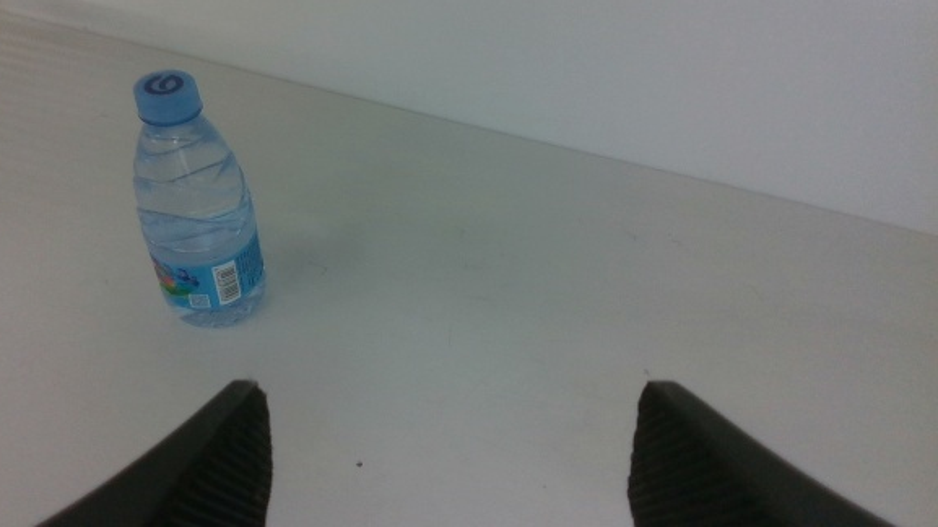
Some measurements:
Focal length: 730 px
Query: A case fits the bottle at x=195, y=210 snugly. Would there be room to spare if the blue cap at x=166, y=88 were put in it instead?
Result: yes
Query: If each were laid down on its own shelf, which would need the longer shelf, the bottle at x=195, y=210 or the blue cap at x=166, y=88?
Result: the bottle
